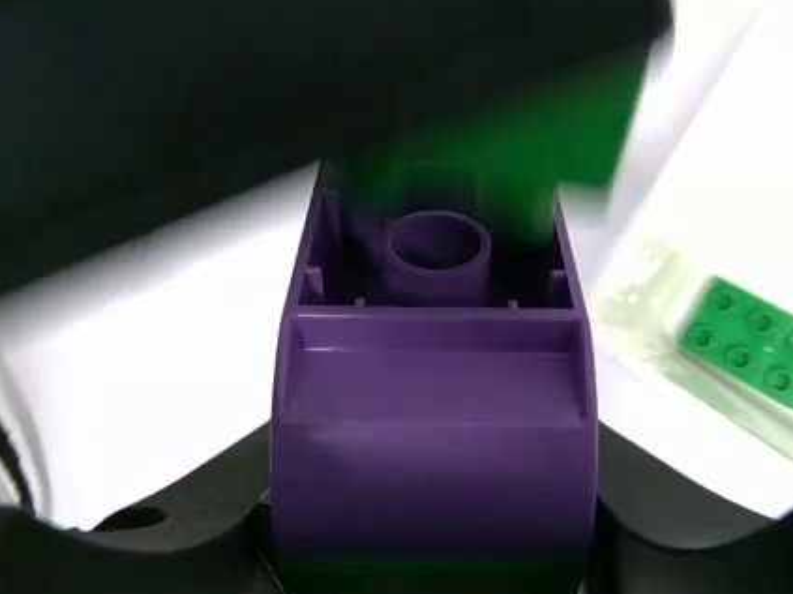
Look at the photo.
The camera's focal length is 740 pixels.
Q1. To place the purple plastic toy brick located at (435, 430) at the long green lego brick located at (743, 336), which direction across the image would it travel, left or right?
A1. Right.

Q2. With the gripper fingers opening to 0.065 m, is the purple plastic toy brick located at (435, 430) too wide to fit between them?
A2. No.

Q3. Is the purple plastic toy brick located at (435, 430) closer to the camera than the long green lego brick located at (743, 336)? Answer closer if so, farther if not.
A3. Closer.

